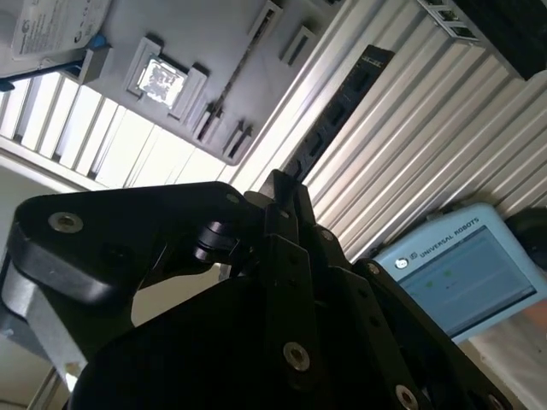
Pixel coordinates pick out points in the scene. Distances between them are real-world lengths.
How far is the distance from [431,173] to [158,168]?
317mm

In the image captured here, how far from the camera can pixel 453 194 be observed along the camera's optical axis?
41.5cm

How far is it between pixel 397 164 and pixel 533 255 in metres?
0.220

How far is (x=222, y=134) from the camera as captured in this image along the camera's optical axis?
0.355m

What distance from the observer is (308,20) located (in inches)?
12.00

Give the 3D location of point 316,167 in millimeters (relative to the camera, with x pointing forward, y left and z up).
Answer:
(389, -50, 42)

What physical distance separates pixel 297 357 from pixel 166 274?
0.155ft

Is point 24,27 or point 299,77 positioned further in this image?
point 299,77

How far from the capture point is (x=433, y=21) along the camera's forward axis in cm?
31.6

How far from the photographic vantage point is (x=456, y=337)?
50.4 centimetres

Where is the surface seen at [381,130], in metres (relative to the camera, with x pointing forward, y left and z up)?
(0.369, -0.119, 0.081)

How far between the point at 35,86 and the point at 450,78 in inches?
16.46

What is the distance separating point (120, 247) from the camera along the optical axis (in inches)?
2.90

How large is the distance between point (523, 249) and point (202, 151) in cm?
41.3

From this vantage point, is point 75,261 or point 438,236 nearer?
point 75,261

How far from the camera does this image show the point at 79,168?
1.236 ft

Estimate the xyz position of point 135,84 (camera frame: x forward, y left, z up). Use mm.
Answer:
(319, 130, 114)

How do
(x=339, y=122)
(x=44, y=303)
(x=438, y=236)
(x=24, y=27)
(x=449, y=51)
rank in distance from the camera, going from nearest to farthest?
(x=44, y=303), (x=339, y=122), (x=24, y=27), (x=449, y=51), (x=438, y=236)

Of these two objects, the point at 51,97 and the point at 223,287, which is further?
the point at 51,97

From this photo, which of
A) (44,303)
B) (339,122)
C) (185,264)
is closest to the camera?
(44,303)

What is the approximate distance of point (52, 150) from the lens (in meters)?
0.365

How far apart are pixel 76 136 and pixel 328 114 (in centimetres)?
32.0

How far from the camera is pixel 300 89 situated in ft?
1.126
